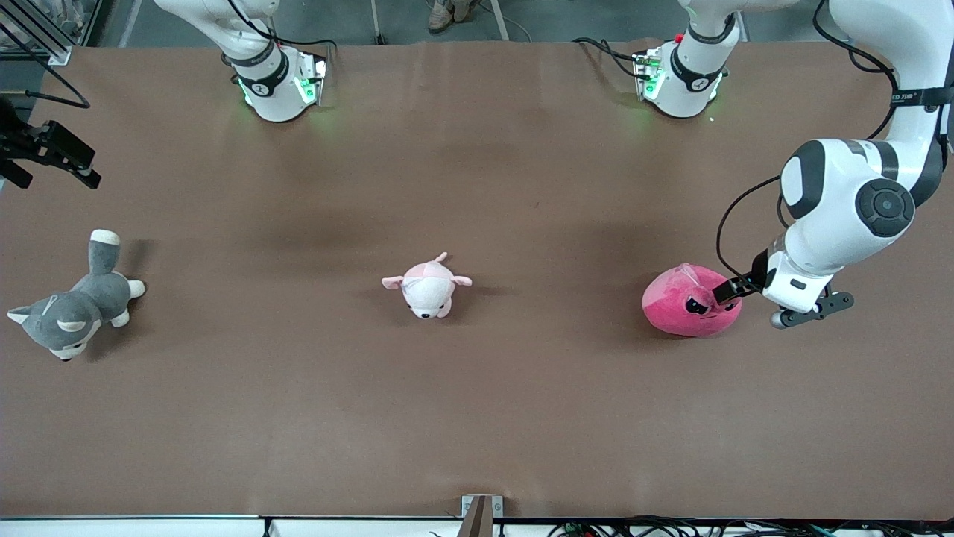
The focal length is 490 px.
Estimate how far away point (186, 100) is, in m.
1.330
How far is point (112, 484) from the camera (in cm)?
98.3
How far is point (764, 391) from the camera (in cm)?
103.0
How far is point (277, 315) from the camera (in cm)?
110.8
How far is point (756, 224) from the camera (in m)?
1.169
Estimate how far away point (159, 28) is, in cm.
248.3
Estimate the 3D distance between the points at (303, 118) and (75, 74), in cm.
65.5
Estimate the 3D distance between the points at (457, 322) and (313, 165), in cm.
55.2
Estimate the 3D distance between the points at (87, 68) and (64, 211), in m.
0.444
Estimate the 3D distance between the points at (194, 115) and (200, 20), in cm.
37.5
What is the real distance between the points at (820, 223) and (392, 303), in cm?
80.9
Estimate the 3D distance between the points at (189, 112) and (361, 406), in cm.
92.5
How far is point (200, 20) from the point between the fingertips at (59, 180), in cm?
52.8
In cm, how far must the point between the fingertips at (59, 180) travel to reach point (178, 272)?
53.3
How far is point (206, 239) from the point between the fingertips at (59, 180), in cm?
54.1
